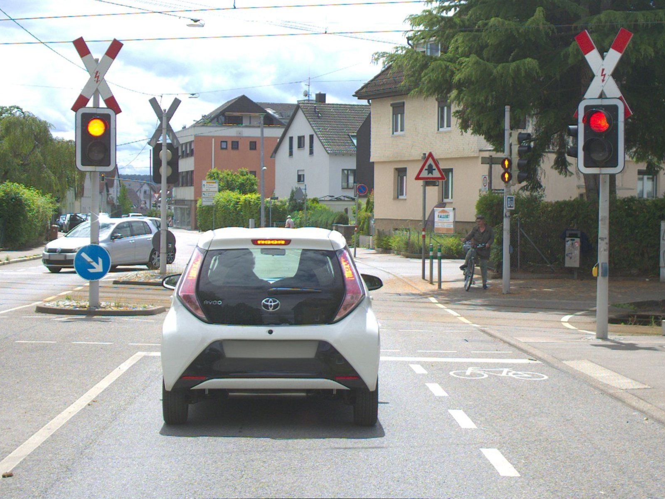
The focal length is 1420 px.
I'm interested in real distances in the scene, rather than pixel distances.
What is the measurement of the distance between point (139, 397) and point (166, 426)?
5.49ft

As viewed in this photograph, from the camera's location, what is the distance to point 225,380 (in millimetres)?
10105

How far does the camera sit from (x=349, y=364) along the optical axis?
10069mm

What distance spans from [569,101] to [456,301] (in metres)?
7.54

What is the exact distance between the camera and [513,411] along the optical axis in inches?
466

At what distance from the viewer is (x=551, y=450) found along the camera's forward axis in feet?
32.1

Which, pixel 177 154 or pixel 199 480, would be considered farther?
pixel 177 154

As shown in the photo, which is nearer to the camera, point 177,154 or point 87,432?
point 87,432

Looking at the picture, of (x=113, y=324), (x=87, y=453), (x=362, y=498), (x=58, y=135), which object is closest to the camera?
(x=362, y=498)

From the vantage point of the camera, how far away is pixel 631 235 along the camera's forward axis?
33331mm

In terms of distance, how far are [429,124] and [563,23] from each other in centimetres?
2471

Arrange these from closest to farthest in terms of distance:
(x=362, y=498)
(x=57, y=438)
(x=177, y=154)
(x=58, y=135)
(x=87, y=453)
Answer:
(x=362, y=498), (x=87, y=453), (x=57, y=438), (x=177, y=154), (x=58, y=135)

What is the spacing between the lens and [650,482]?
28.2 ft

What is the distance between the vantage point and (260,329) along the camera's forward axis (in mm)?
10278

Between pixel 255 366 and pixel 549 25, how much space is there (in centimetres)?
2130

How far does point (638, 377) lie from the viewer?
47.5ft

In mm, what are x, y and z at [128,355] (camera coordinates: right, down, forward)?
(-2336, 1205, 16247)

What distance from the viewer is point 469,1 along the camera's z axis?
109 ft

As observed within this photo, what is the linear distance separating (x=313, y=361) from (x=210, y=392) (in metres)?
0.77

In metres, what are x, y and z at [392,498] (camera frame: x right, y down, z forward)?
(0.33, 1.38, 7.98)

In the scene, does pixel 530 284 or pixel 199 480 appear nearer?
pixel 199 480

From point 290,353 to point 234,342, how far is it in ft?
1.39

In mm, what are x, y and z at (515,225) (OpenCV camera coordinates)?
(4443, -590, 34731)
